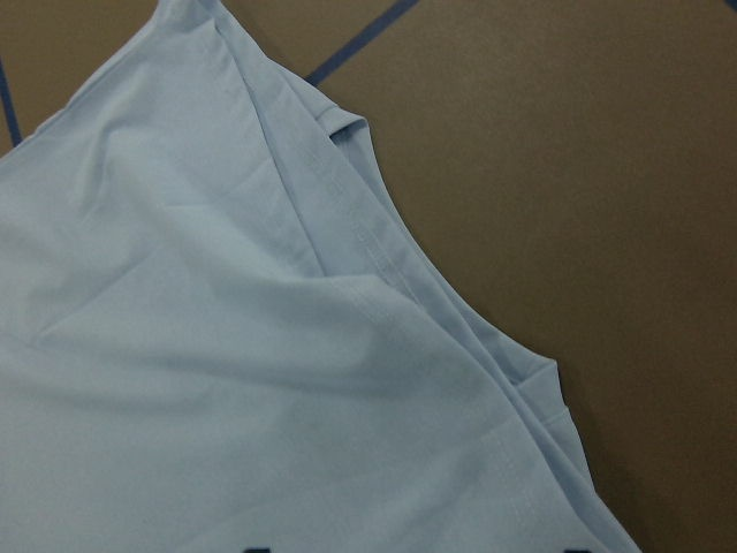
> camera to pixel <530, 72> longer than camera to pixel <696, 348>?
1) Yes
2) No
1
> What's the z-distance of pixel <365, 77> from the camera?
1) 44.0 centimeters
2) 29.7 centimeters
2
> Is pixel <323, 160> at less than 10 centimeters from the camera?
1) No
2) Yes
1
> From the camera, how far is pixel <248, 241>?
1) 13.7 centimeters
2) 30.1 centimeters
3) 20.3 centimeters
2
> I want to know how far pixel <666, 331> is from the camera.
1) 6.2 centimeters
2) 11.4 centimeters
3) 20.9 centimeters
3
